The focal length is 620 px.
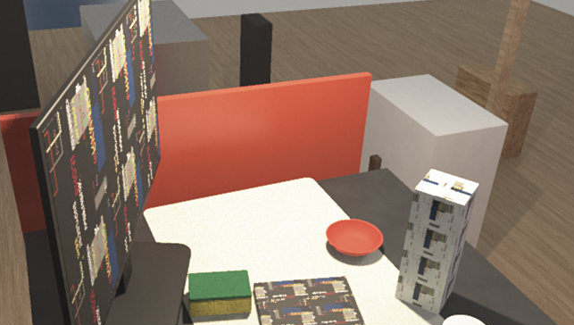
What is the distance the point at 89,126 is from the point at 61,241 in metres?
0.149

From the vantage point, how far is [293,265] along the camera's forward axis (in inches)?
41.66

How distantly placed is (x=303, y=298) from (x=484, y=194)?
1468mm

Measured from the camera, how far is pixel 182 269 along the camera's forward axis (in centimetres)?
101.8

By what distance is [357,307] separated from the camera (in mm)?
955

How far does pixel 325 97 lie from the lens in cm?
137.6

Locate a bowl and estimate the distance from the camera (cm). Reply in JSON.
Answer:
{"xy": [353, 237], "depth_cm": 113.4}

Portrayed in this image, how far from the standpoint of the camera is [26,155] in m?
1.164

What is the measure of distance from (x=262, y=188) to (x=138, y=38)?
0.442 meters

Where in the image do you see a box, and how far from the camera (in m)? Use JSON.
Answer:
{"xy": [435, 239], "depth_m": 0.918}

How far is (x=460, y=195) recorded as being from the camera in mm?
891

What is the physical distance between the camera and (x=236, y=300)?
0.933 m

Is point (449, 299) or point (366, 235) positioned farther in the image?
point (366, 235)

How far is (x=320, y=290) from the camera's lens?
38.74 inches

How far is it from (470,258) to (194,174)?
0.594 m

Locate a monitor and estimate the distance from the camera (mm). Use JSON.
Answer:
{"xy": [107, 192], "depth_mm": 788}

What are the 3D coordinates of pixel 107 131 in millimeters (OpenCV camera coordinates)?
(-229, -39, 778)

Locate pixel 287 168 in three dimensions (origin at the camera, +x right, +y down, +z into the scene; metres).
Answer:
(0.002, 0.014, 1.429)

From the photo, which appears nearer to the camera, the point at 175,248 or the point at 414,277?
the point at 414,277
